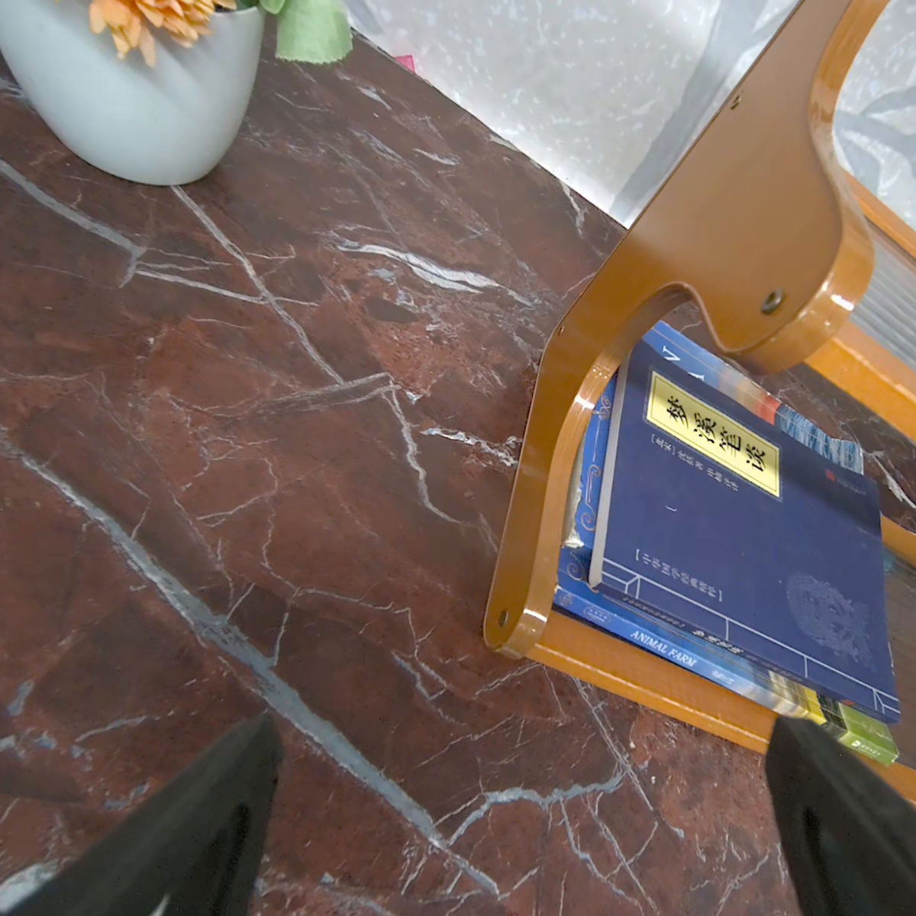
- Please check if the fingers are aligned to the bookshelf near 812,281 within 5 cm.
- No
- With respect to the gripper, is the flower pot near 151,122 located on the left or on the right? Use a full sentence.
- To center on the flower pot near 151,122, the arm must translate left.
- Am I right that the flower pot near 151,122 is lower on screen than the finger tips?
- No.
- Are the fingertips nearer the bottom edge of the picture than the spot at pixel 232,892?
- No.
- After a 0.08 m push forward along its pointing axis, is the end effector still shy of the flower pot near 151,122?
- Yes
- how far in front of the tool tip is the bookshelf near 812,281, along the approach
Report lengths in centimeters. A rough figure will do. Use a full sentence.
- The approach-axis offset between the TCP and the bookshelf near 812,281 is 6 cm.
